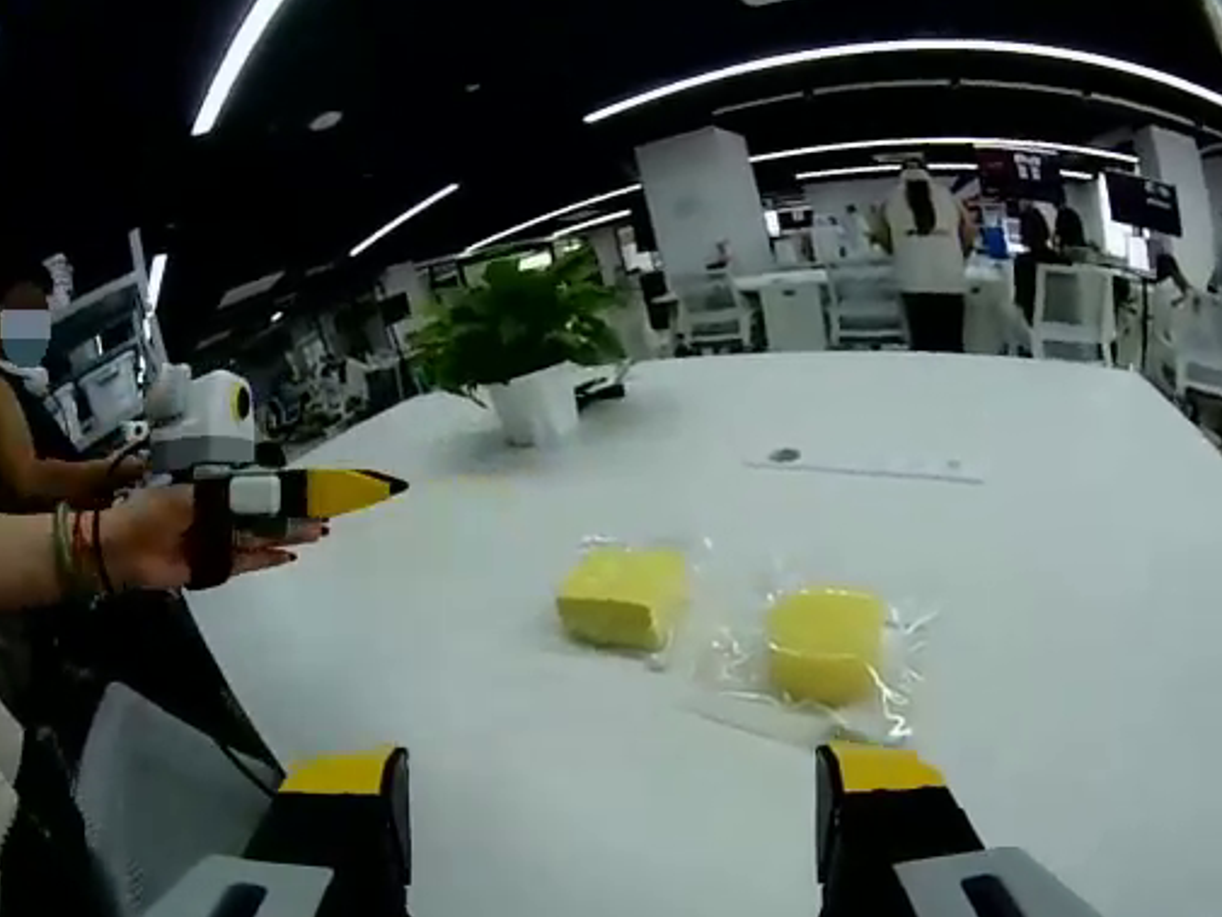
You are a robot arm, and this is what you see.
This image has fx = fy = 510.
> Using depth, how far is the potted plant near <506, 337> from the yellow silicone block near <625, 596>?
They're about 524 mm apart.
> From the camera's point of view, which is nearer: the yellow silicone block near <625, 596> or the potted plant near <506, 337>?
The yellow silicone block is nearer the lens.
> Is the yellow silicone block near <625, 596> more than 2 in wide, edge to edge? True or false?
true
